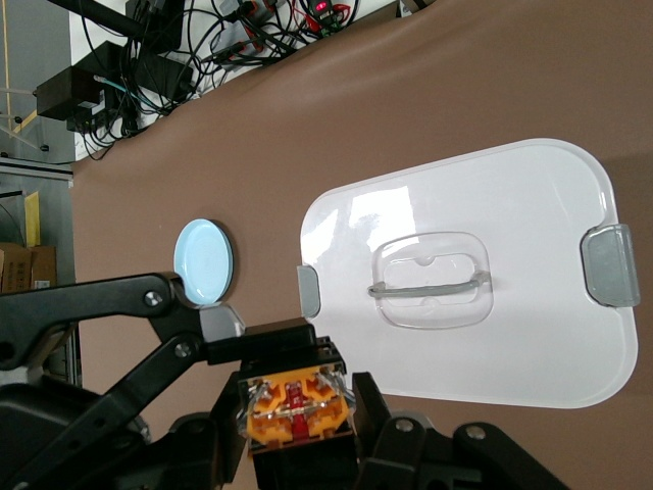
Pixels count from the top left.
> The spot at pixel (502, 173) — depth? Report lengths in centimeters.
The camera is 36.1 cm from the spot at pixel (502, 173).
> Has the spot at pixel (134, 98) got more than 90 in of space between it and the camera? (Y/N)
N
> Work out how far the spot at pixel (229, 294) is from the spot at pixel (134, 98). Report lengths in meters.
Roughly 0.557 m.
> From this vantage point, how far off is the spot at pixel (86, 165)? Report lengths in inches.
Maybe 45.3 in.
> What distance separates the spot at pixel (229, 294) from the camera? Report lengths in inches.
Close to 31.5 in.
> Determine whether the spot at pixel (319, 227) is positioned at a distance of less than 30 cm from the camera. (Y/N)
N
